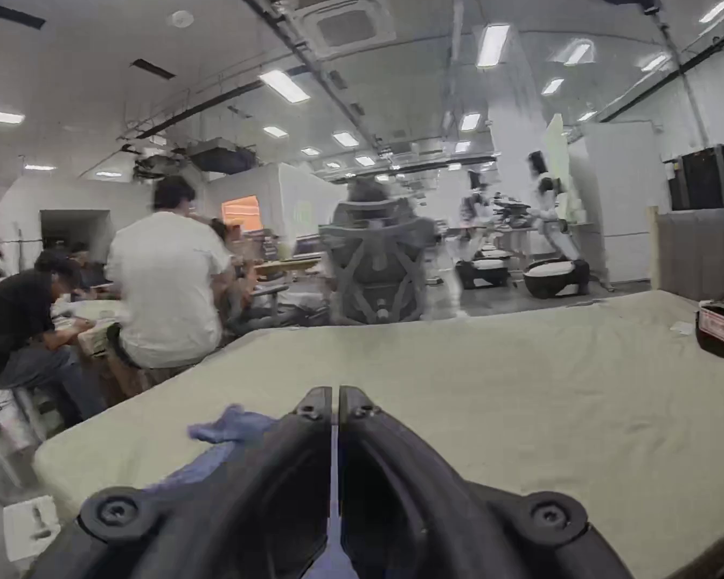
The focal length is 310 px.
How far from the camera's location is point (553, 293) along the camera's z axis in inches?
110.26

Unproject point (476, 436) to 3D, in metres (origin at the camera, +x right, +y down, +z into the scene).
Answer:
(0.217, 0.276, 0.514)

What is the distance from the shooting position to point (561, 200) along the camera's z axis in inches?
111.56

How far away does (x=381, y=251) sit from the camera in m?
1.29

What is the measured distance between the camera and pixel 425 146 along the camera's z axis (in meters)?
7.83

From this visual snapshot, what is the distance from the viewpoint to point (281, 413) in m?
0.67

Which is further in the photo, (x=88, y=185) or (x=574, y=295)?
(x=88, y=185)

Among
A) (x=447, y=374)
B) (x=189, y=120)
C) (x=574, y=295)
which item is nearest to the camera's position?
(x=447, y=374)

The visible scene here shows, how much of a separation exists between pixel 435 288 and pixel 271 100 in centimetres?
590.4

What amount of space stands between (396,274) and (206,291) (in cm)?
85.0

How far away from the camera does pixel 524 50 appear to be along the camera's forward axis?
4798 millimetres

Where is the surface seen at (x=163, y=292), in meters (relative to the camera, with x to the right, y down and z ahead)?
(-0.759, 0.025, 1.016)

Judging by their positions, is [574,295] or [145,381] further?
[574,295]

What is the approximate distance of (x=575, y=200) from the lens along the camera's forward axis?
10.233 feet

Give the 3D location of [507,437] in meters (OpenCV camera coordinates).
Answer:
(0.270, 0.275, 0.489)

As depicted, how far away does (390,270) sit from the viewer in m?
1.40

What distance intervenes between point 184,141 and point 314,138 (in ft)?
11.59

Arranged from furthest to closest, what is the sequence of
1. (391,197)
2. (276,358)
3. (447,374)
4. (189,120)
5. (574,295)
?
1. (189,120)
2. (574,295)
3. (391,197)
4. (276,358)
5. (447,374)

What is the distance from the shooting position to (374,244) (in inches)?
50.66

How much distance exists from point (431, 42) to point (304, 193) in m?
4.83

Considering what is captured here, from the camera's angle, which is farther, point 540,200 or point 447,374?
point 540,200

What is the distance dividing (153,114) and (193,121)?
1234 millimetres

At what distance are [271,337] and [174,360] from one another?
431 mm
